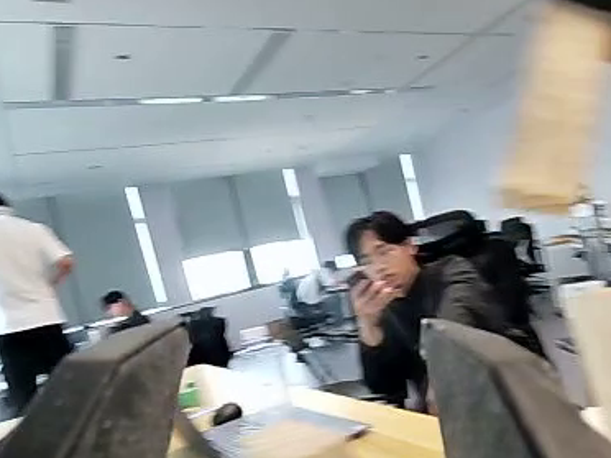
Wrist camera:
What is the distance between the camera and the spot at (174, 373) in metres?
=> approx. 0.090 m
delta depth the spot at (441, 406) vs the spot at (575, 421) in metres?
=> approx. 0.025 m
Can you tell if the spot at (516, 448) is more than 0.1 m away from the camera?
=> nope
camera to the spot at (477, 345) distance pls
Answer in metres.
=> approx. 0.076 m
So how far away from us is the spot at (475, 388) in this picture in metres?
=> approx. 0.071 m
